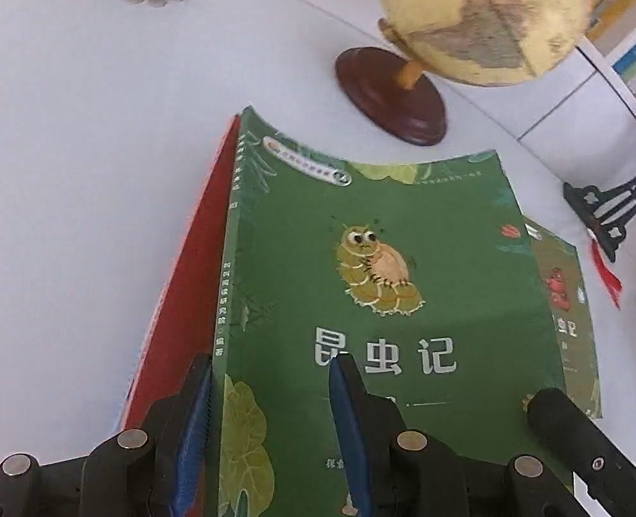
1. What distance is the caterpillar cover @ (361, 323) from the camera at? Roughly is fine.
15 centimeters.
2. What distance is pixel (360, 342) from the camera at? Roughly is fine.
15 centimeters.
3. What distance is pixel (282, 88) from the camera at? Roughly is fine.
32 centimeters.
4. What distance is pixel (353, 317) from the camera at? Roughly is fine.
15 centimeters.
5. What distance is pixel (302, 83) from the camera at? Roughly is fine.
34 centimeters.
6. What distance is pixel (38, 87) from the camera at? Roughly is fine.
22 centimeters.
